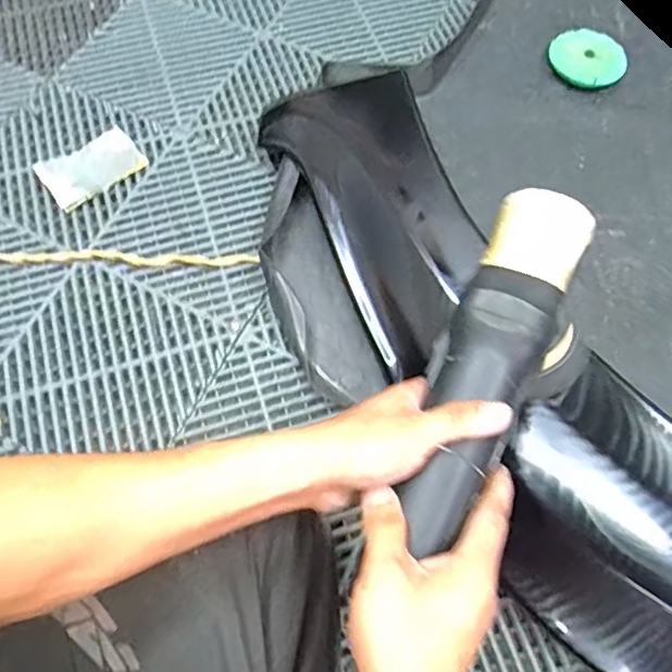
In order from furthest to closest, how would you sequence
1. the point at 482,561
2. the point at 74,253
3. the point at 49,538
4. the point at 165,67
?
the point at 165,67 > the point at 74,253 > the point at 482,561 > the point at 49,538

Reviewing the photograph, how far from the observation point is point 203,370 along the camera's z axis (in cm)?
61.8

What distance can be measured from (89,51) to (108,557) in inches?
28.59

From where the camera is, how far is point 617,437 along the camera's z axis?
0.625m

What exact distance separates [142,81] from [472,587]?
716mm

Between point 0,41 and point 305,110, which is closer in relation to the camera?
point 305,110

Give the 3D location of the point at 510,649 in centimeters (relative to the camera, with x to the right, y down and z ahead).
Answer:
(14.7, 26.4, 51.8)

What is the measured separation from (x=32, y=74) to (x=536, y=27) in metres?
0.664

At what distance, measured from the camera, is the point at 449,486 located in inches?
15.02

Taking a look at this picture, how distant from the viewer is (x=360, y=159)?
64.7cm

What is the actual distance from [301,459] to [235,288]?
1.101ft

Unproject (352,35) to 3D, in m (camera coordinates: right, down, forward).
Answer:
(0.023, -0.405, 0.828)

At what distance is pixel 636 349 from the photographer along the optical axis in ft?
2.048

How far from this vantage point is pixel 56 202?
0.695 m

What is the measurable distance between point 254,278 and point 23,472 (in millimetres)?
384

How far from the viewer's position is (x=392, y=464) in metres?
0.366

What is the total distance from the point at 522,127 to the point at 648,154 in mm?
152

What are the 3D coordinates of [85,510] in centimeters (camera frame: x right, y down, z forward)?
(-12.7, 8.8, 31.2)

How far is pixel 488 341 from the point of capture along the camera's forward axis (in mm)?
400

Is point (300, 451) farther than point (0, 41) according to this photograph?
No

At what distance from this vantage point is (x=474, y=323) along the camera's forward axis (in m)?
0.402

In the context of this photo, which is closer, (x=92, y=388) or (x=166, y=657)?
(x=166, y=657)

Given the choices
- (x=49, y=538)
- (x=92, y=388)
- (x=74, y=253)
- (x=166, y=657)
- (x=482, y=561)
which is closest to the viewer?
(x=49, y=538)
